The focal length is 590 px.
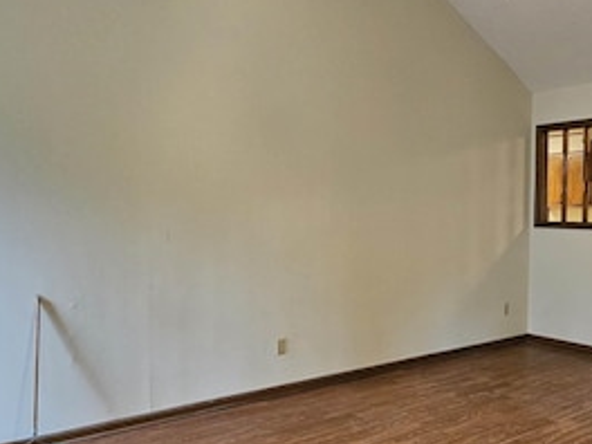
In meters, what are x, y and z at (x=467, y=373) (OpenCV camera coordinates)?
(1.42, 1.24, 4.60)

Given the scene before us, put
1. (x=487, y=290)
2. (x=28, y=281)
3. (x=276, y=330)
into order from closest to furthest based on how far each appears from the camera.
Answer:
(x=28, y=281) → (x=276, y=330) → (x=487, y=290)

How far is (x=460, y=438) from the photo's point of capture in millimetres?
3282

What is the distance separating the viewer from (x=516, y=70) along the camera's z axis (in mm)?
5458

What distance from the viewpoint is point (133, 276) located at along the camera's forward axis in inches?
151

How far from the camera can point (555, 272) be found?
17.7 ft

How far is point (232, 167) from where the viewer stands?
412cm

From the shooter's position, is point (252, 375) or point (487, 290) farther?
point (487, 290)

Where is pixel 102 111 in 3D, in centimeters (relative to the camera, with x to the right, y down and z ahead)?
(-106, -62, 376)

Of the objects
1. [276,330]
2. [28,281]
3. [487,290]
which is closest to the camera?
[28,281]

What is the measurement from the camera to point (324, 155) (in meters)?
4.46

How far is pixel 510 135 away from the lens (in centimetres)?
548

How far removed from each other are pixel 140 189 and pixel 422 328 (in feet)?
8.32

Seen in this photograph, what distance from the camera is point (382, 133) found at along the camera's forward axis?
472cm

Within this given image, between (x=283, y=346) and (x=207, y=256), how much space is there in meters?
0.86

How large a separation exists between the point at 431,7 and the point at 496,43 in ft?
2.46

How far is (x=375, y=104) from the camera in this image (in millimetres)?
4695

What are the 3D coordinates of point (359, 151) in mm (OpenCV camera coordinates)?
(539, -535, 4614)

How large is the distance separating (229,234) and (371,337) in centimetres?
144

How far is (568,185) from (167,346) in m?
3.88

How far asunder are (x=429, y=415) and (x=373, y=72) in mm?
2629

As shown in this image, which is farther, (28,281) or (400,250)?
(400,250)

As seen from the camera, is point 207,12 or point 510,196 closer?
point 207,12
